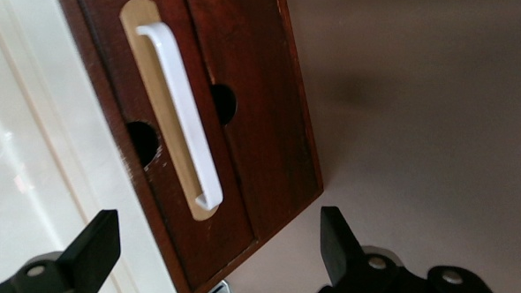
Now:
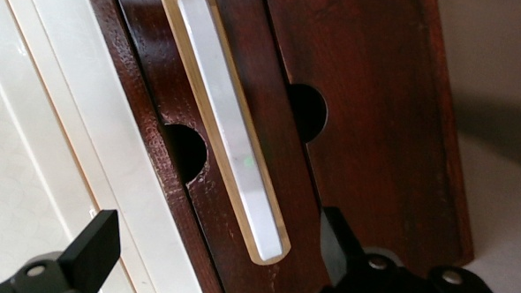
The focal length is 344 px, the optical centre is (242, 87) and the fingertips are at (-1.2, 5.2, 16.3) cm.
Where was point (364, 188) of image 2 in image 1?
[261, 152]
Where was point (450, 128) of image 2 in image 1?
[305, 107]
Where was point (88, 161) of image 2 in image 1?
[67, 159]
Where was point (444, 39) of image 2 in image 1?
[297, 50]
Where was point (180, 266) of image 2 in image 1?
[142, 234]
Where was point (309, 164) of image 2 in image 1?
[227, 140]
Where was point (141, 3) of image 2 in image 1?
[109, 30]
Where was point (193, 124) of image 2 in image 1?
[148, 120]
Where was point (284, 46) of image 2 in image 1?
[209, 58]
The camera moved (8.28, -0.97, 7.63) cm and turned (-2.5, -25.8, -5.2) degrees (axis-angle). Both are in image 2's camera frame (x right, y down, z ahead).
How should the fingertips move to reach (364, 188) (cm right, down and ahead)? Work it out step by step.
In image 1: (261, 152)
Lens distortion: small
Without the rotation = (261, 152) rotated by (2.5, 25.8, 5.2) degrees = (425, 153)
Shift in x = 425 − 364 = 61 px
Pixels from centre = 425 − 242 = 183 px
Depth = (focal length × move right − pixels from centre × move ahead) ÷ shift = (344 × 8.28 − 183 × 7.63) ÷ 61 = (2848.32 − 1396.29) ÷ 61 = 1452.03 ÷ 61 = 23.8 cm
Right of the camera = (x − centre x) × depth ÷ focal length = (364 − 242) × 23.8 ÷ 344 = 8.4 cm
Down from the camera = (y − centre y) × depth ÷ focal length = (188 − 87) × 23.8 ÷ 344 = 7.0 cm
From the fingertips = (right, down, depth) − fingertips = (8.4, 7.0, 23.8) − (-1.2, 5.2, 16.3) = (9.6, 1.8, 7.5) cm
Would the fingertips close on that exact spot? no
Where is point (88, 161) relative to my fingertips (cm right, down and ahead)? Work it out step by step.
In image 1: (67, 159)
Lens distortion: small
Without the rotation = (67, 159) rotated by (2.5, 25.8, 5.2) degrees = (231, 129)
Shift in x = 231 − 88 = 143 px
Pixels from centre = 231 − 242 = -11 px
Depth = (focal length × move right − pixels from centre × move ahead) ÷ shift = (344 × 8.28 − (-11) × 7.63) ÷ 143 = (2848.32 − (-83.93)) ÷ 143 = 2932.25 ÷ 143 = 20.5 cm
Right of the camera = (x − centre x) × depth ÷ focal length = (88 − 242) × 20.5 ÷ 344 = -9.2 cm
Down from the camera = (y − centre y) × depth ÷ focal length = (161 − 87) × 20.5 ÷ 344 = 4.4 cm
From the fingertips = (right, down, depth) − fingertips = (-9.2, 4.4, 20.5) − (-1.2, 5.2, 16.3) = (-8.0, -0.8, 4.2) cm
Would the fingertips close on that exact spot? no
